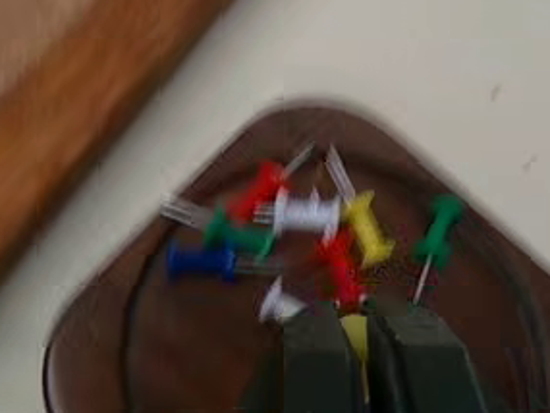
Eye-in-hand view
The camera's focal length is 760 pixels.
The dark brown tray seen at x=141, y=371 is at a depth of 12.8 cm.
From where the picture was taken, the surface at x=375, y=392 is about 7.8 cm away.
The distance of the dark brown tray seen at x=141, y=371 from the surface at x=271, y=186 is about 4.3 cm.
